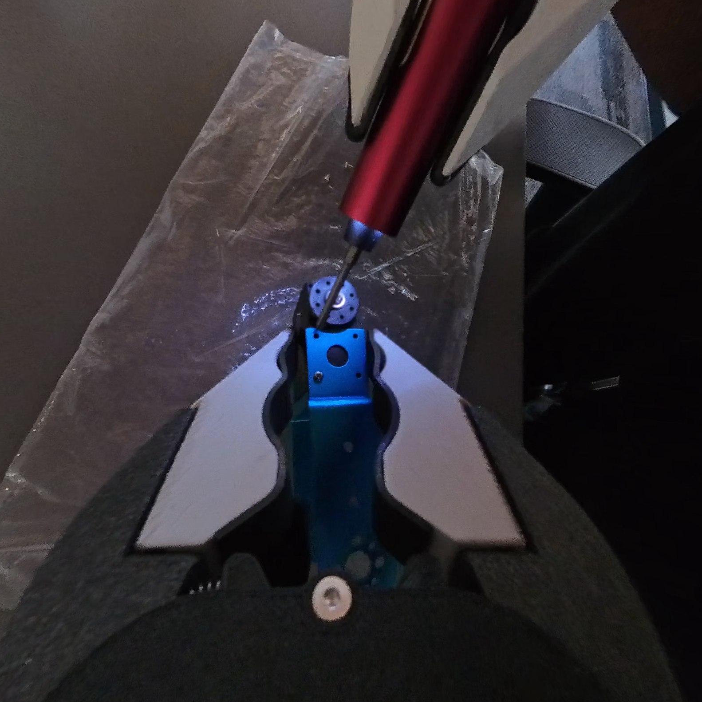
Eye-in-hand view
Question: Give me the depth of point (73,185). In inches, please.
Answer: 7 in

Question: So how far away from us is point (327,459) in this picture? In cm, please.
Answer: 11 cm

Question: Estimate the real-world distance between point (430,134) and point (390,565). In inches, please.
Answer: 5 in

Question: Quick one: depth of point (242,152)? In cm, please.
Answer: 20 cm

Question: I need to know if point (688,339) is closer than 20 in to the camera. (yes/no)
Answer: yes

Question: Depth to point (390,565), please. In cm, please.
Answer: 11 cm

